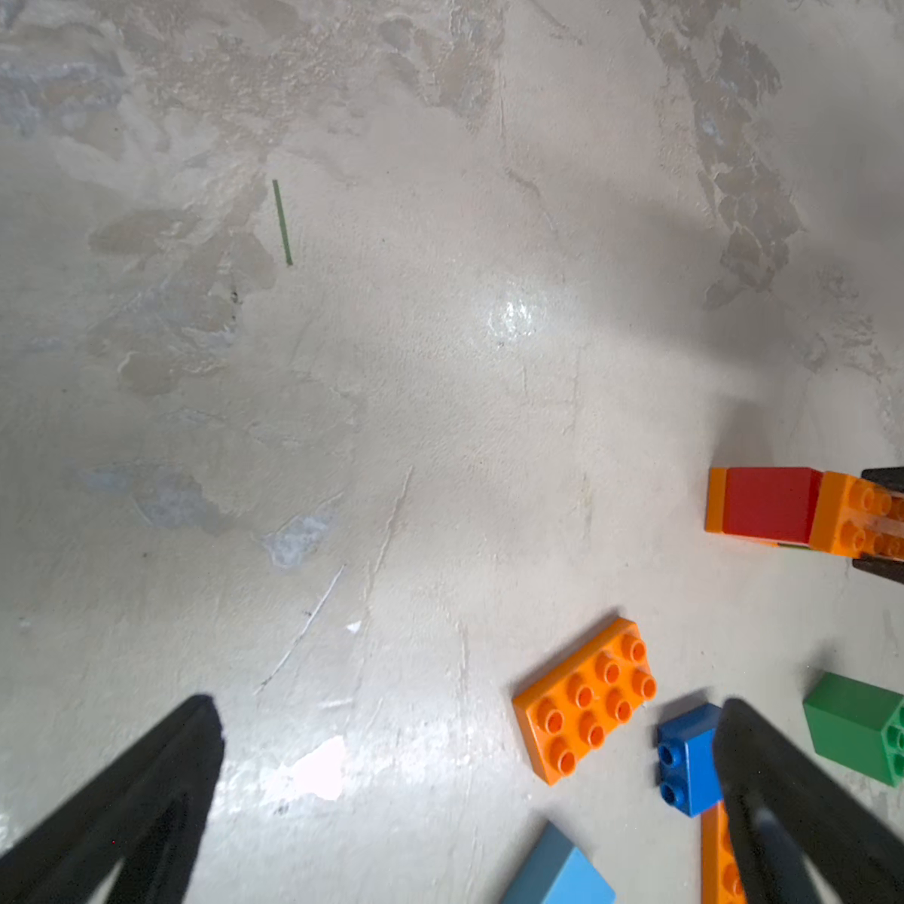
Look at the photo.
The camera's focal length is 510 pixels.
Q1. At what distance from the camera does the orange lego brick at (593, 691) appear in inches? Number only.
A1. 7.8

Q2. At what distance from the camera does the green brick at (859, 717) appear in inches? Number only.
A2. 10.5

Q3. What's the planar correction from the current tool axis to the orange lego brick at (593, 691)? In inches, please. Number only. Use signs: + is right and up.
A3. [1.9, -3.3]

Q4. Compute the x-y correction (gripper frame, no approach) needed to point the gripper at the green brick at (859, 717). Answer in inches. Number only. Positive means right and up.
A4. [8.1, -6.1]

